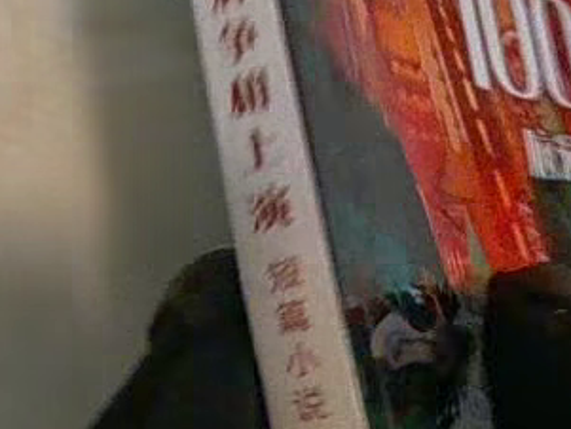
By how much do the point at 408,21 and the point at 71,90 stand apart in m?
0.056

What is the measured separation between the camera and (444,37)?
117 mm

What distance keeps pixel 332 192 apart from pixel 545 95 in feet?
0.243

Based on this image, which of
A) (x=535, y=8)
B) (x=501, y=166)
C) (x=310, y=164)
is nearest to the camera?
(x=310, y=164)

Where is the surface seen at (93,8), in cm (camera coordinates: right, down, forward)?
(-3.3, -3.5, 13.3)

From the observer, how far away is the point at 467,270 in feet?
0.326

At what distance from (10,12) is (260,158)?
7.1 centimetres

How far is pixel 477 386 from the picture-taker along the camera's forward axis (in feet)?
0.294

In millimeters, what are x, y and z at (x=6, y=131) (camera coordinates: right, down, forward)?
(-44, -13, 123)

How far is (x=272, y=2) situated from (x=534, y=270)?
0.145ft

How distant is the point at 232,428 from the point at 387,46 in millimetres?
56

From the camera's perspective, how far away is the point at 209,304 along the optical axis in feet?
0.256

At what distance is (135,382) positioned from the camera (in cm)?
7.1

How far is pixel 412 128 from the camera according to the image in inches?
3.92

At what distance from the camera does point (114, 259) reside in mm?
124

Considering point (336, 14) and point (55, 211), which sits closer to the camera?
point (336, 14)

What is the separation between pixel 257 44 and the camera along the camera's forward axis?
79mm

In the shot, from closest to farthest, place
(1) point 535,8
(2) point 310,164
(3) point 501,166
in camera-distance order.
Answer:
(2) point 310,164
(3) point 501,166
(1) point 535,8

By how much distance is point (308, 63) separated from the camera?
0.080 m

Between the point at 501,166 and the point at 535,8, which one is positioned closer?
the point at 501,166

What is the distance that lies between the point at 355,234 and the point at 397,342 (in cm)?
1.2

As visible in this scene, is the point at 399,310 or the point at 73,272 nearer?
the point at 399,310

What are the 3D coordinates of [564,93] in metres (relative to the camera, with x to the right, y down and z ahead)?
(0.051, -0.022, 0.140)
